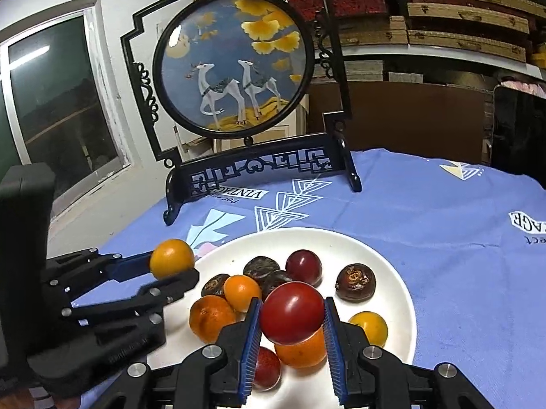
(1) After mirroring the image top-to-bottom, is the cloth @ (493, 266) on the left or right side?
Solution: right
(2) Which would a tape measure from the camera show a smaller reading for, the red tomato @ (292, 314) or the dark brown fruit @ (356, 280)?
Solution: the red tomato
